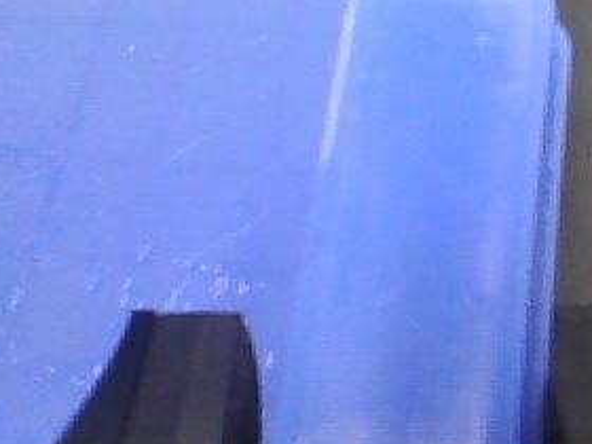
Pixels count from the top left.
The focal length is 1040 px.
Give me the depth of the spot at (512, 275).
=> 9.3 cm.
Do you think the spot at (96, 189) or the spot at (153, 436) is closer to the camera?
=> The spot at (153, 436).
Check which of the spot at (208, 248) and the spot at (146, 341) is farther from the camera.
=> The spot at (208, 248).
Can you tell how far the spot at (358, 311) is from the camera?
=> 9.2 cm.
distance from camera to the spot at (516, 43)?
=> 9.9 cm.
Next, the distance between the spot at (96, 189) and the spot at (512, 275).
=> 21.9 cm.
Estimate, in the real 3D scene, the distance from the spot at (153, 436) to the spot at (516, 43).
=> 4.9 cm.
